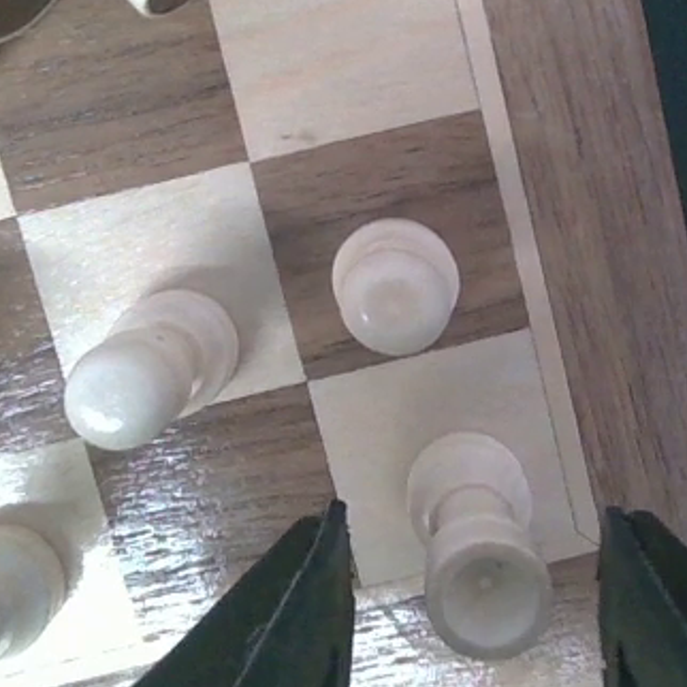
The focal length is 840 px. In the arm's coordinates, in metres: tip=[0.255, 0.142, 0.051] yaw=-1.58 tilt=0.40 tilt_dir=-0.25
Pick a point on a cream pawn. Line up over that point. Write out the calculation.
Cream pawn: at (485, 547)
Spot straight below the gripper: (476, 557)
Error right in the image ~ 0.000 m
Error up in the image ~ 0.006 m
Image right, in the arm's axes = (cos(yaw), sin(yaw)) = (cos(-1.58), sin(-1.58)) = (-0.009, -1.000)
Image up, in the arm's axes = (-sin(yaw), cos(yaw)) = (1.000, -0.009)
Move = error right * image right + error up * image up = 0.000 * (-0.009, -1.000) + 0.006 * (1.000, -0.009) = (0.006, 0.000) m
New position = tip + move = (0.255, 0.142) + (0.006, 0.000) = (0.261, 0.142) m
Distance to move = sqrt(0.006**2 + 0.000**2) = 0.006 m
Lined up before moving (within 0.02 m)? 0.006 < 0.02, so yes
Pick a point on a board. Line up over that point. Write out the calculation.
Board: at (568, 73)
Spot straight below the gripper: (476, 557)
Error right in the image ~ 0.014 m
Error up in the image ~ 0.057 m
Image right, in the arm's axes = (cos(yaw), sin(yaw)) = (cos(-1.58), sin(-1.58)) = (-0.009, -1.000)
Image up, in the arm's axes = (-sin(yaw), cos(yaw)) = (1.000, -0.009)
Move = error right * image right + error up * image up = 0.014 * (-0.009, -1.000) + 0.057 * (1.000, -0.009) = (0.057, -0.015) m
New position = tip + move = (0.255, 0.142) + (0.057, -0.015) = (0.312, 0.127) m
Distance to move = sqrt(0.057**2 + (-0.015)**2) = 0.059 m
Lined up before moving (within 0.02 m)? 0.059 >= 0.02, so no
